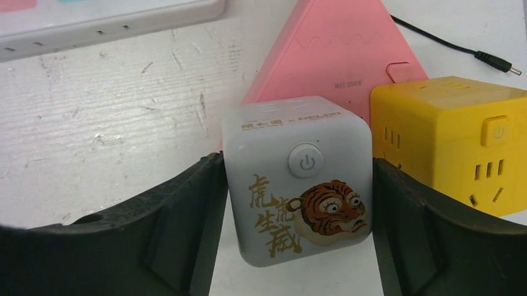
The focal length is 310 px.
Input: How wide do my fingers need to spread to hold the round cartoon-animal sticker @ 327,208?
Output: Approximately 0.027m
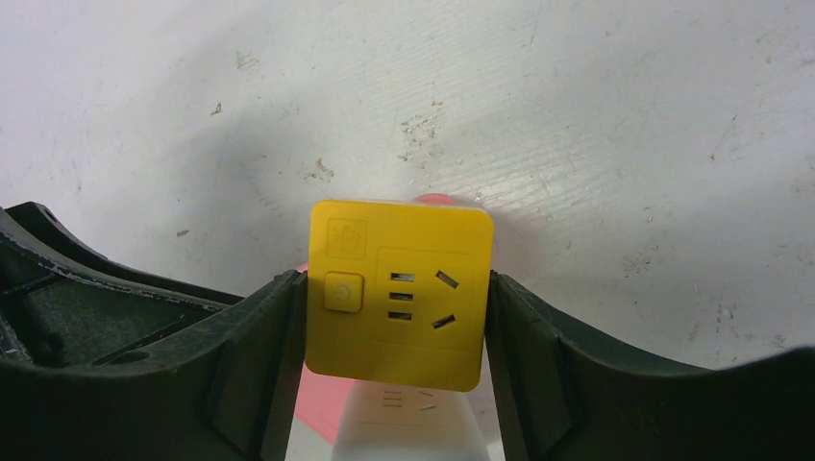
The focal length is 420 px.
Input: How wide do my fingers need to spread to hold the yellow plug cube @ 397,254?
Output: Approximately 0.056m
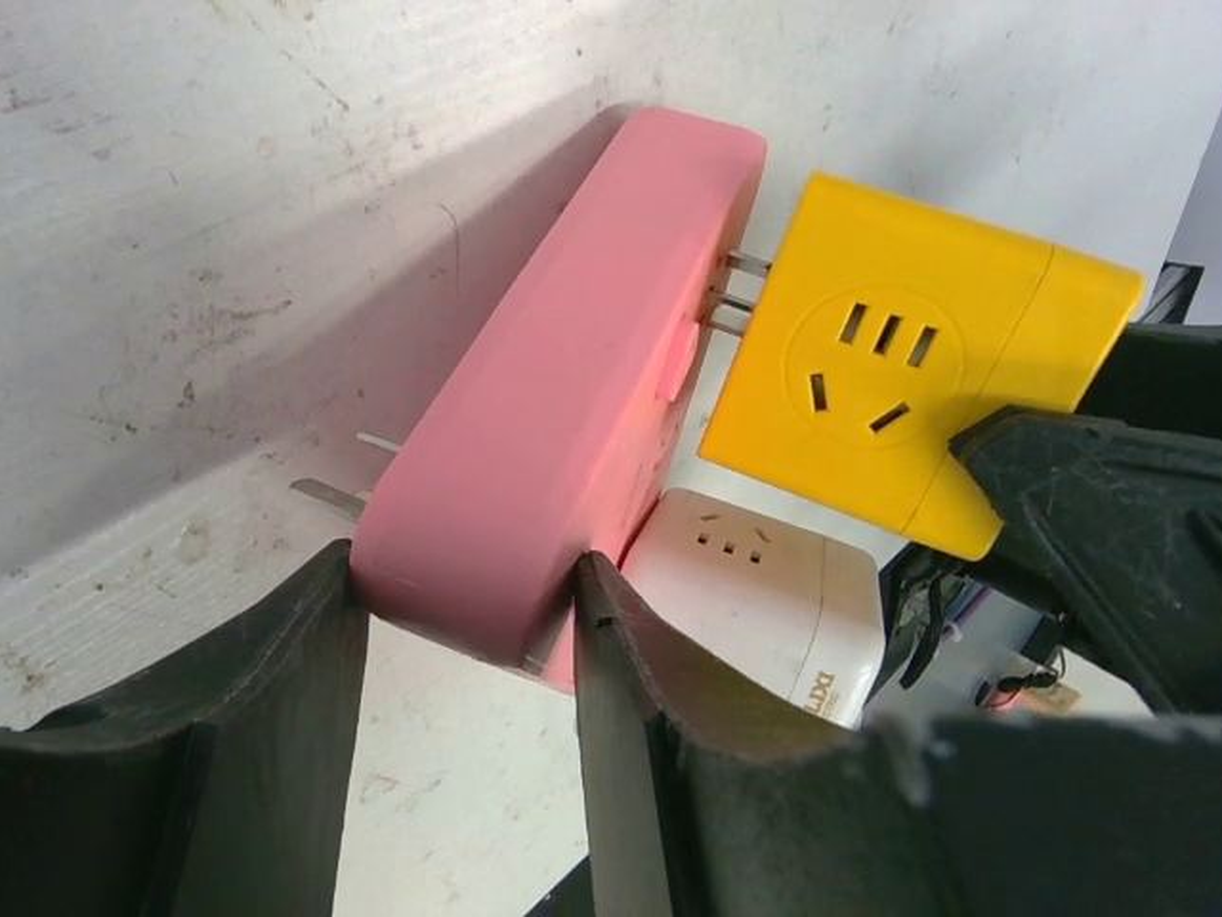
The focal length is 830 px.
Input: How wide do my fingers need to spread to hold the yellow plug @ 932,319?
Output: Approximately 0.050m
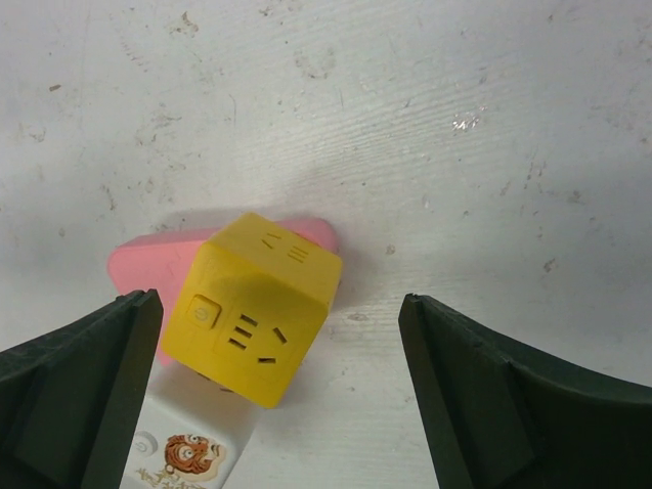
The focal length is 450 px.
Input: How wide do my fingers need to spread to hold the yellow cube @ 263,280?
Output: Approximately 0.057m
